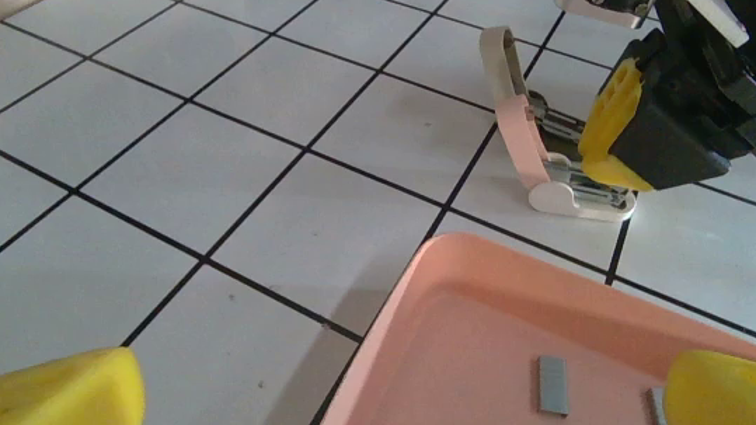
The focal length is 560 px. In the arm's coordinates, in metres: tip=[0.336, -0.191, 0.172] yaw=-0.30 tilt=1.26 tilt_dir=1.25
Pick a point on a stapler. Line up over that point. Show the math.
Stapler: at (535, 149)
Where the gripper would land: below the picture
Gap right in the picture ≈ 0.079 m
Gap up in the picture ≈ 0.187 m
Picture right, in the arm's axes = (cos(yaw), sin(yaw)) = (cos(-0.30), sin(-0.30)) = (0.955, -0.296)
Picture up, in the arm's axes = (-sin(yaw), cos(yaw)) = (0.296, 0.955)
Move = gap right × picture right + gap up × picture up = 0.079 × (0.955, -0.296) + 0.187 × (0.296, 0.955) = (0.131, 0.155) m
Goal = tip + move = (0.336, -0.191) + (0.131, 0.155) = (0.467, -0.036) m
Distance to move = √(0.131² + 0.155²) = 0.203 m
Lined up already (within 0.02 m)? 0.203 ≥ 0.02, so no
